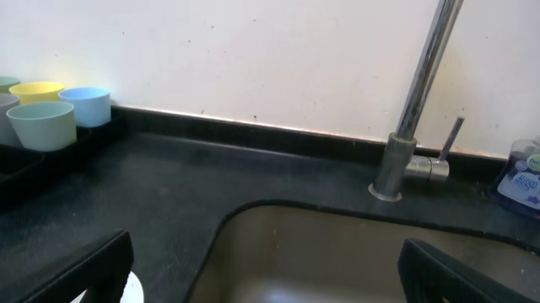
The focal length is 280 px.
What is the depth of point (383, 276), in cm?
29.5
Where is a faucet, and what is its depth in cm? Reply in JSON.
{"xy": [402, 164], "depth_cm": 37.7}
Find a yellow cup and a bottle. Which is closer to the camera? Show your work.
Yellow cup: pixel (35, 92), depth ≈ 47.3 cm
Bottle: pixel (515, 192), depth ≈ 40.2 cm
Comparison: 40.2 < 47.3
Closer to the camera: bottle
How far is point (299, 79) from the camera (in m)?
0.451
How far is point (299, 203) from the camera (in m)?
0.377
